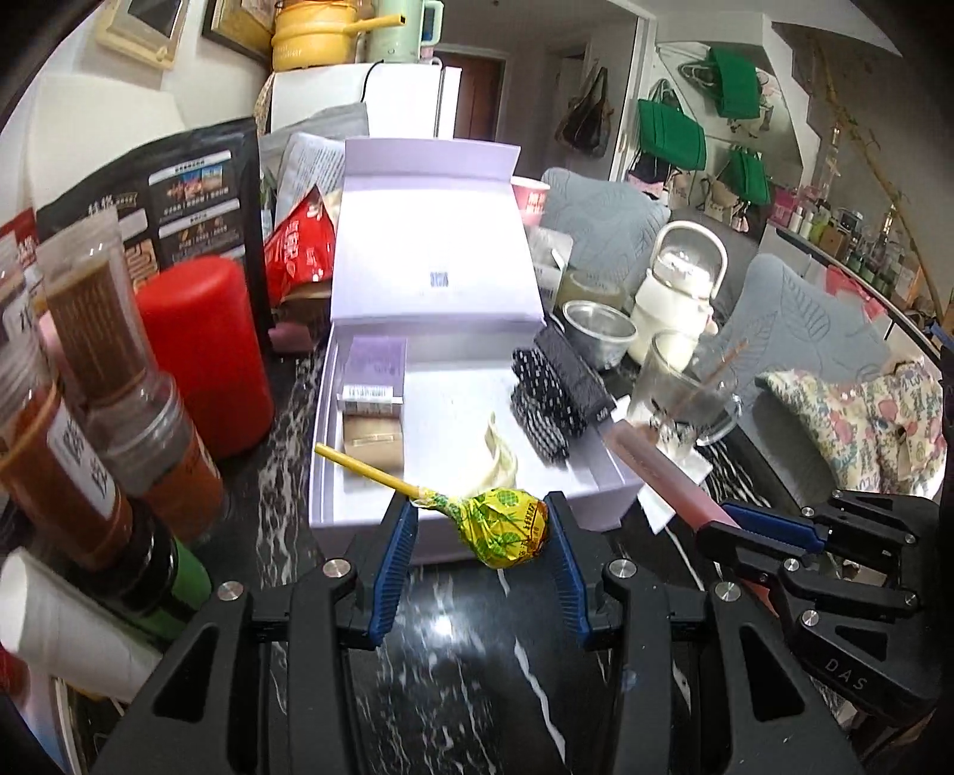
Is the list [the yellow-wrapped lollipop, the red canister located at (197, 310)] already sorted by image x from largest to smallest, with x growing rightward?

yes

When the yellow-wrapped lollipop and the red canister are slid together sideways, which edge of the red canister makes contact, right or left?

right

If an editor dragged the two together until they overlapped, respecting occlusion by depth, which of the yellow-wrapped lollipop or the red canister would get covered?

the red canister

